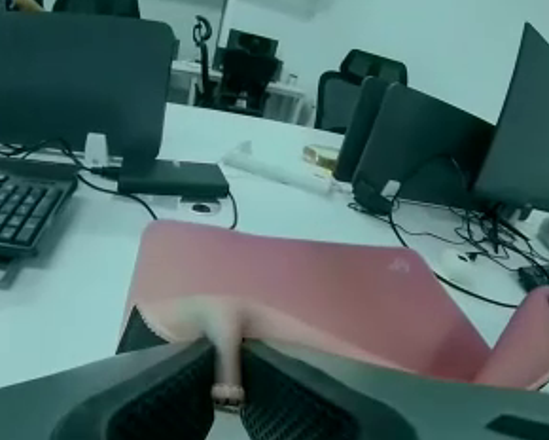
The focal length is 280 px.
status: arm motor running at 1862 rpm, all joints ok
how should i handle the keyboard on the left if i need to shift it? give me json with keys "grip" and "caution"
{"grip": "hold it by the edges and keep it level", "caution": "don't press the keys or tug on nearby cables"}
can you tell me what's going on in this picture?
a gripper is pinching a pink sheet-like mat on a white office desk, with monitors, a keyboard, cables and some office chairs around.
For the mat seen at column 336, row 296 and the spot at pixel column 25, row 361, whose distance to the camera is larger? Reply in plain English.
The mat seen at column 336, row 296 is further away.
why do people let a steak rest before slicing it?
resting helps the meat hold on to its juices, so less runs out when you cut it.
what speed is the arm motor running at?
the arm motor is running at 1862 rpm.
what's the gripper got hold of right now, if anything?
the edge of a pink mat
